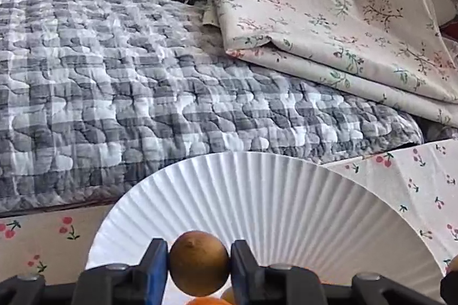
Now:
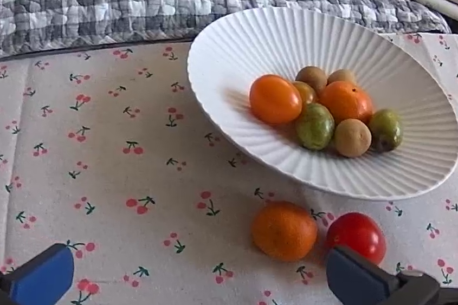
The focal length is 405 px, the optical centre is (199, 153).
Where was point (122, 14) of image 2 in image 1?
[4, 173]
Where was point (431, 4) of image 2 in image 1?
[400, 104]
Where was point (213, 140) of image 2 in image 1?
out of view
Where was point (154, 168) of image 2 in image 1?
out of view
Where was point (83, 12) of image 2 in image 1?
out of view
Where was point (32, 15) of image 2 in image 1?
out of view
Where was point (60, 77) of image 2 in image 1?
out of view
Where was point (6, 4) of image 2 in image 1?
out of view
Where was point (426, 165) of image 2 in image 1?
out of view
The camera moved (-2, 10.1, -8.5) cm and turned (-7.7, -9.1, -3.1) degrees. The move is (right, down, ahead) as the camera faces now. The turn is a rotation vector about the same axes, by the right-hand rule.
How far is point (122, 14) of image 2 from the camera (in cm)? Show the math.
Match in image 1: (4, 173)
Lens distortion: too large to triangulate
Depth by eye ≈ 35.6 cm
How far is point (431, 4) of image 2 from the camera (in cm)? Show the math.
Match in image 1: (400, 104)
Lens distortion: too large to triangulate
Depth by eye ≈ 41.5 cm
